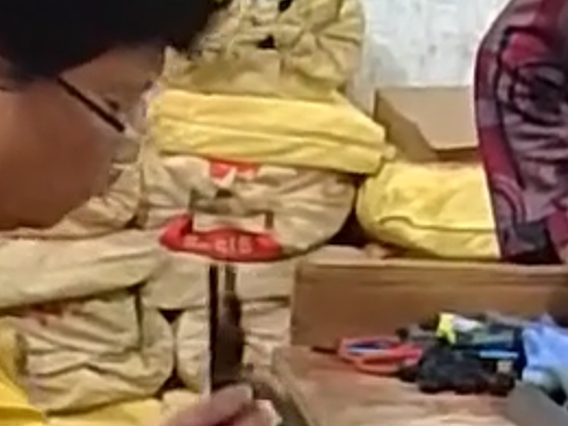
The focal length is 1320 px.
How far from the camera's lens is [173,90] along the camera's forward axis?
7.603 feet

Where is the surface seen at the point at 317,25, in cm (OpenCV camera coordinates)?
(5.8, -32.5, 231.8)

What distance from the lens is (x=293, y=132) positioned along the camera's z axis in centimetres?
234.8

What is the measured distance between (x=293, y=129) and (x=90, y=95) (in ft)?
5.131

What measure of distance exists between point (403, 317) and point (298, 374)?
137 mm

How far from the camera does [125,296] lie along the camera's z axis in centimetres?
232.1

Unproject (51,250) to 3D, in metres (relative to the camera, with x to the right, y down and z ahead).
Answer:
(-0.409, 0.065, 2.319)

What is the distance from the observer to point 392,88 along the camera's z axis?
2487 millimetres

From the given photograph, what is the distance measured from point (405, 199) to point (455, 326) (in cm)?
97.9

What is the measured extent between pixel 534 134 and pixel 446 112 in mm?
1036

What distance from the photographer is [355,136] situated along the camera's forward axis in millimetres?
2331

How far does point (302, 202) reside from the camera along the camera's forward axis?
235.7 cm

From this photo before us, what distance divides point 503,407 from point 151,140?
1.324 m

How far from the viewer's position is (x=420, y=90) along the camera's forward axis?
8.061 ft

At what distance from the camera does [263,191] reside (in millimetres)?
2347

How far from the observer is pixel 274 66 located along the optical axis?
234.5 cm

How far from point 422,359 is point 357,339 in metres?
0.072

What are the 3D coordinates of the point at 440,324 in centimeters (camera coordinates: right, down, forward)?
(14.9, 10.7, 126.6)
